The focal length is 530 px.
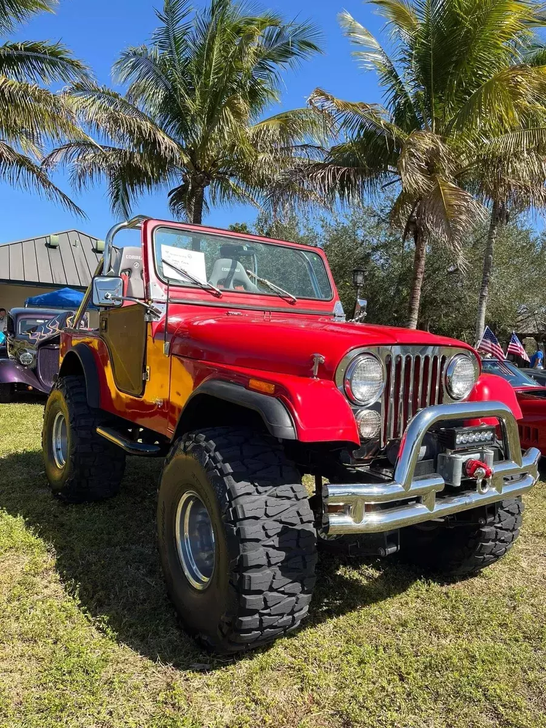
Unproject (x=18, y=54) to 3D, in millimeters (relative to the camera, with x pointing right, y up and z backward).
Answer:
(-4598, 5584, -9586)

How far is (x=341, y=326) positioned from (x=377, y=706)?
1685mm

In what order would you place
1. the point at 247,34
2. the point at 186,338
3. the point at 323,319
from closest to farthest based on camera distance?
the point at 186,338
the point at 323,319
the point at 247,34

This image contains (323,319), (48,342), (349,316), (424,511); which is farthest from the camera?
(349,316)

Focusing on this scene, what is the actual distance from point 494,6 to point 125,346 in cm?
891

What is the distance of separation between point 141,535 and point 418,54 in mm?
9567

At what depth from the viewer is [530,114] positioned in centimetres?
934

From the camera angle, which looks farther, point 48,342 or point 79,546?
point 48,342

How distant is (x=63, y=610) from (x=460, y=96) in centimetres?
1020

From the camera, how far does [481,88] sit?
338 inches

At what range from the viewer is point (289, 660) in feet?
7.61

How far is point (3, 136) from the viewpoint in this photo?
32.5ft

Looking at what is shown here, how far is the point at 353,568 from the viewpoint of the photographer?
3.24 m

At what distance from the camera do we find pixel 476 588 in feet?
10.1

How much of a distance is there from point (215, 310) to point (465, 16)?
8.41m

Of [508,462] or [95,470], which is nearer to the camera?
[508,462]

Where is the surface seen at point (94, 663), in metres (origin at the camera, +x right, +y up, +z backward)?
(-0.75, -1.25, -2.22)

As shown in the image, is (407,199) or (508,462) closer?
(508,462)

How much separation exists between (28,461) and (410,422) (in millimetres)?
4379

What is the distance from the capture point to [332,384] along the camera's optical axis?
2.21 m

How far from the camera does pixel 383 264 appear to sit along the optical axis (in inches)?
666

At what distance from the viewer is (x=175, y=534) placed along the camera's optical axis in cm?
253

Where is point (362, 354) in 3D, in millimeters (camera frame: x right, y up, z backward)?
(382, 40, -2268)
